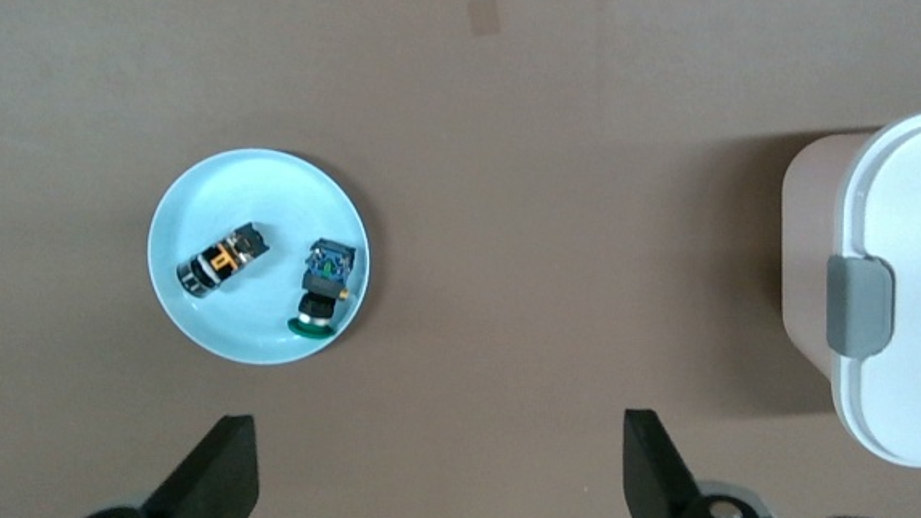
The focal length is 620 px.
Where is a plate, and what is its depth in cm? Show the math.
Position in the image: (276, 191)
Opposite edges: (148, 256), (368, 256)
Apparent size = 368 - 148 = 220 px
Actual size: about 18.4 cm
Distance from the camera = focal length * actual size / apparent size = 620 * 18.4 / 220 = 51.9 cm
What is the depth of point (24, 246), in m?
0.54
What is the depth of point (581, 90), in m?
0.52
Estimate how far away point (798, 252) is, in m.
0.49
